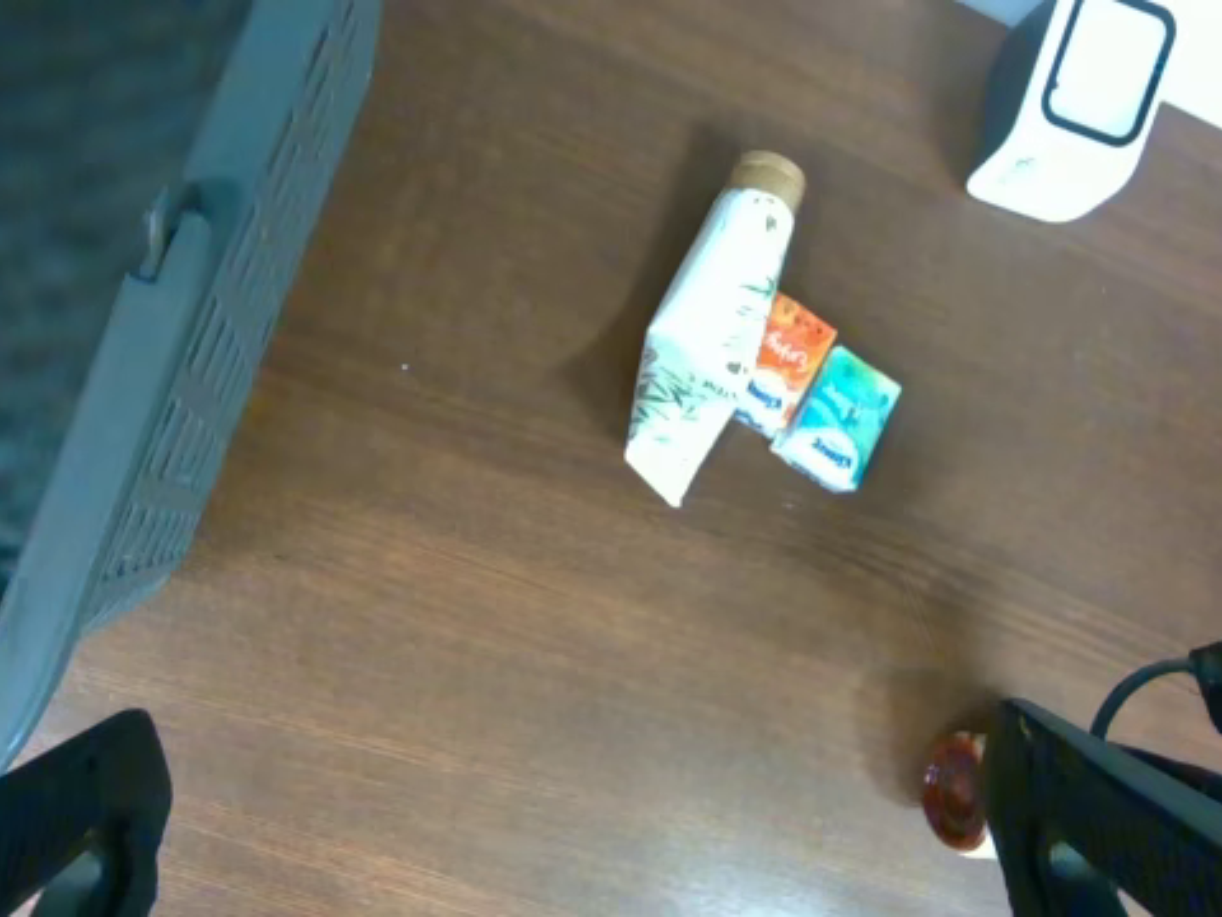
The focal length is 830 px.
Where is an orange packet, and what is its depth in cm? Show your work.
Pixel: (795, 345)
Edge pixels: (751, 425), (808, 311)
Apparent span = √((808 − 751)² + (425 − 311)²) = 127 px
Actual span ≈ 7.9 cm
Distance from the camera = focal length × actual span ÷ apparent span = 830 × 7.9 ÷ 127 = 51.6 cm
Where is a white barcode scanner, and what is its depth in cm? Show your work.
Pixel: (1073, 92)
Edge pixels: (989, 86), (1151, 123)
Apparent span = √((1151 − 989)² + (123 − 86)²) = 166 px
Actual span ≈ 10.2 cm
Distance from the camera = focal length × actual span ÷ apparent span = 830 × 10.2 ÷ 166 = 51.0 cm
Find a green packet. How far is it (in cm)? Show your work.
Pixel: (836, 431)
Edge pixels: (810, 474), (875, 368)
Apparent span = √((875 − 810)² + (474 − 368)²) = 124 px
Actual span ≈ 7.7 cm
Distance from the camera = focal length × actual span ÷ apparent span = 830 × 7.7 ÷ 124 = 51.5 cm
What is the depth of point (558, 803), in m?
0.46
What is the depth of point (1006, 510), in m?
0.54
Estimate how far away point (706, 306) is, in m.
0.48
